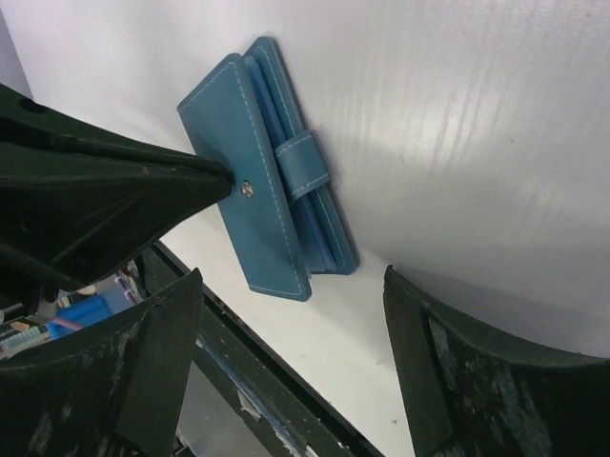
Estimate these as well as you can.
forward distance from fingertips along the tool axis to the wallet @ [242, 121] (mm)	53
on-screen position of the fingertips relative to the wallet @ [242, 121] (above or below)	below
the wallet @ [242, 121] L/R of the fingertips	left
